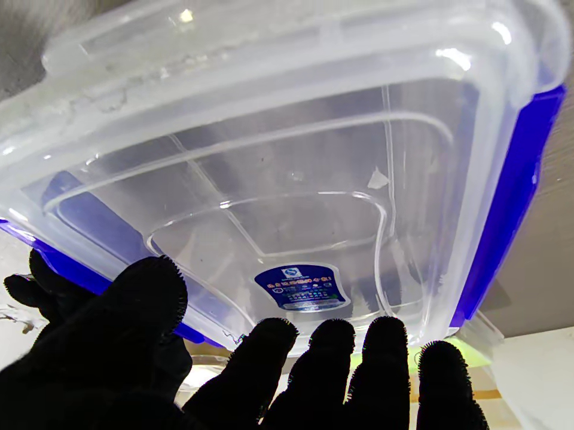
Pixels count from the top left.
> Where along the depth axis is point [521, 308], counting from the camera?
Around 0.352 m.
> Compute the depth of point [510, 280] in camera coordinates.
Around 0.298 m.
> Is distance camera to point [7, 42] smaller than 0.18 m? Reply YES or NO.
YES.
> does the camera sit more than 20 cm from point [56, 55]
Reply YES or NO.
NO.
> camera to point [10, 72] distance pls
Around 0.137 m.
